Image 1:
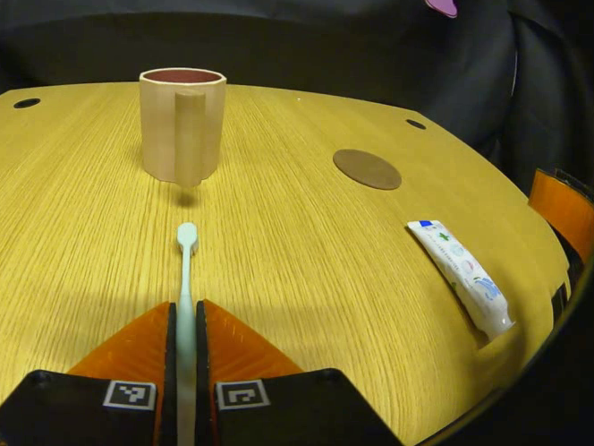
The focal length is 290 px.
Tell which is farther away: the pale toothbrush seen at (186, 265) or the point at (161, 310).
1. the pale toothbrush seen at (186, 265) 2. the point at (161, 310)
1. the pale toothbrush seen at (186, 265)
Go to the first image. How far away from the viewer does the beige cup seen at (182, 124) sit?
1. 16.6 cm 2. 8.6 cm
1. 16.6 cm
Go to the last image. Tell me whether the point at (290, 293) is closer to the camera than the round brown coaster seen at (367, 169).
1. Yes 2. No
1. Yes
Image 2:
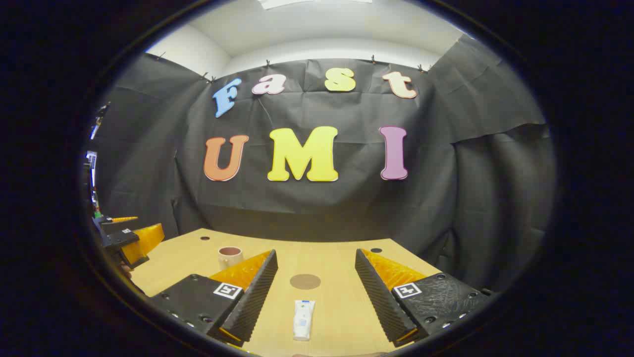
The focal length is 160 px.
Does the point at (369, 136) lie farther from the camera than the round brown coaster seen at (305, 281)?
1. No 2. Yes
2. Yes
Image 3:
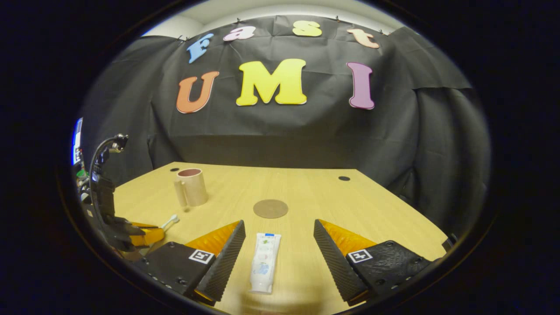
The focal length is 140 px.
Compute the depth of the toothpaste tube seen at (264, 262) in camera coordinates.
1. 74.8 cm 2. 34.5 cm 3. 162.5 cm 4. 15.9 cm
4. 15.9 cm
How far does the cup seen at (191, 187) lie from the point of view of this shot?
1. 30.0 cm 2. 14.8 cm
1. 30.0 cm
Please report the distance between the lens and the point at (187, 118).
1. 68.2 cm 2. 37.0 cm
1. 68.2 cm
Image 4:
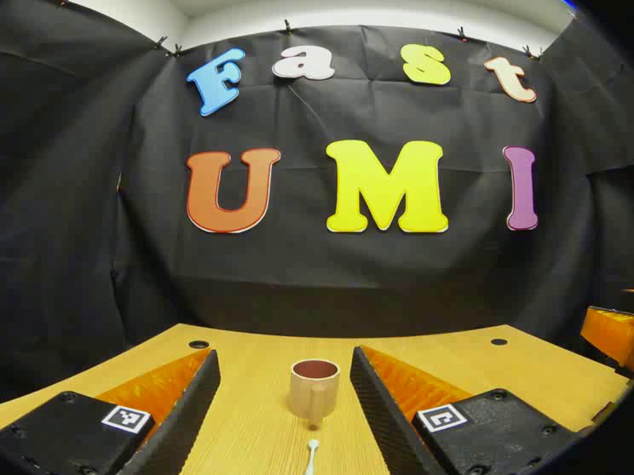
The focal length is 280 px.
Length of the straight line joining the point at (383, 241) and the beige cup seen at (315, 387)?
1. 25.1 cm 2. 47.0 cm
2. 47.0 cm
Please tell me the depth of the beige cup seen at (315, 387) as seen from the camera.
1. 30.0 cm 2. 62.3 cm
1. 30.0 cm
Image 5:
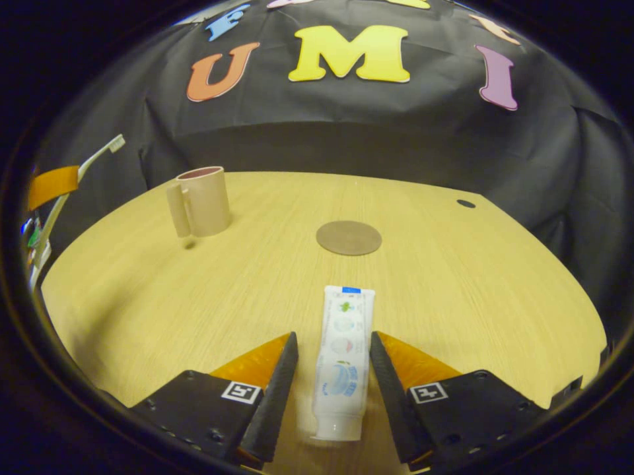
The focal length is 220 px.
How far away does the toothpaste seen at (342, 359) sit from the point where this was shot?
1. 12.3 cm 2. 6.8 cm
1. 12.3 cm
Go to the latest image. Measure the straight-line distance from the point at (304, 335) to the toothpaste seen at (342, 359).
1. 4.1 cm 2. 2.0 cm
1. 4.1 cm
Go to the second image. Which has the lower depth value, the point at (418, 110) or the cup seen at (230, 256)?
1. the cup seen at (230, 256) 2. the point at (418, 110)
1. the cup seen at (230, 256)
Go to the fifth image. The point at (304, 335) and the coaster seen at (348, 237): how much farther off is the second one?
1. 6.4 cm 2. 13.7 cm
2. 13.7 cm
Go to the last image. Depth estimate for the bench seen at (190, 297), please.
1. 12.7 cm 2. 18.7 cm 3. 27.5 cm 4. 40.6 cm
2. 18.7 cm
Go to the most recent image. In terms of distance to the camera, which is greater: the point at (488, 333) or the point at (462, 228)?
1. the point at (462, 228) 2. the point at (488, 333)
1. the point at (462, 228)
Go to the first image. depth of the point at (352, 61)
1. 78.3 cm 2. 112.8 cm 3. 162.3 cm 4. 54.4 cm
4. 54.4 cm
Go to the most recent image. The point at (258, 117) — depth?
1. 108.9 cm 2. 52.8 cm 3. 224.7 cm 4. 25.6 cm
2. 52.8 cm
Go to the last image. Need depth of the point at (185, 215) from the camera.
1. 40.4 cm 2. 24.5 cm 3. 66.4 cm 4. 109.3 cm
2. 24.5 cm
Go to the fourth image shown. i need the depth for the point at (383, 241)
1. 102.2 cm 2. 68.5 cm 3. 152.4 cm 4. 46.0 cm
2. 68.5 cm
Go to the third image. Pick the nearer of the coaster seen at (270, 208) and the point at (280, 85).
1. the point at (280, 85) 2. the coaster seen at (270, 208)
2. the coaster seen at (270, 208)
